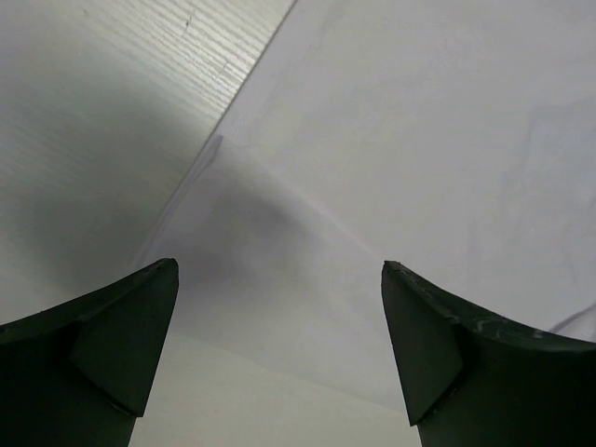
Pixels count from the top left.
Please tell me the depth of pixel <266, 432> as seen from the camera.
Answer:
Approximately 284mm.
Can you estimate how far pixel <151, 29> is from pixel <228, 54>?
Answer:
Approximately 37mm.
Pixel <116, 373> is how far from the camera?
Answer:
Approximately 100mm.
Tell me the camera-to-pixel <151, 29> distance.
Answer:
Approximately 171mm.
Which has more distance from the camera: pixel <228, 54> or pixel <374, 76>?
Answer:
Pixel <374, 76>.
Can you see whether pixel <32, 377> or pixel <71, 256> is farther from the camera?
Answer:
Pixel <71, 256>.
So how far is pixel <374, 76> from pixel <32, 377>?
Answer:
Approximately 210mm.
